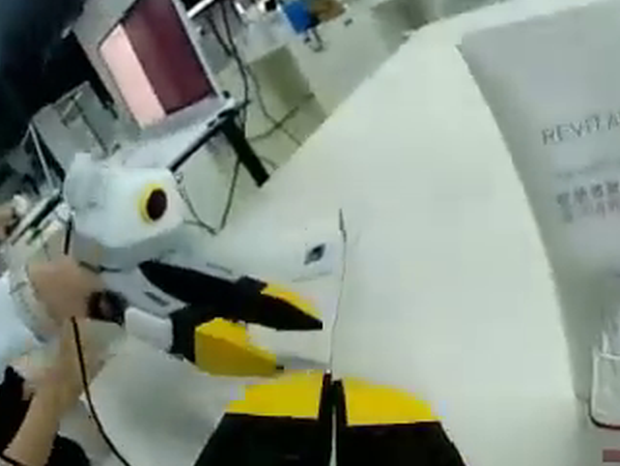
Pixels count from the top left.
Which has more distance from the camera: the surface at x=172, y=136 or the surface at x=257, y=445?
=> The surface at x=172, y=136.
Which has more distance from the camera: the white tube at x=593, y=217 or the surface at x=265, y=55?
=> The surface at x=265, y=55.
Which has more distance from the camera: the surface at x=306, y=213 or the surface at x=271, y=395?
=> The surface at x=306, y=213.
Which has more distance from the camera: the surface at x=508, y=26 or the surface at x=124, y=347?
=> The surface at x=124, y=347.
Find the distance between the surface at x=508, y=26 and the white tube at x=593, y=217. Round it.
=> Around 5 cm.
If I drew a straight line from the surface at x=257, y=445 to the surface at x=265, y=55, how long would it be? Round it.
=> Around 368 cm.
What is the distance between the surface at x=271, y=395 and the surface at x=306, y=213, measured point to point? Round it.
=> Around 41 cm.
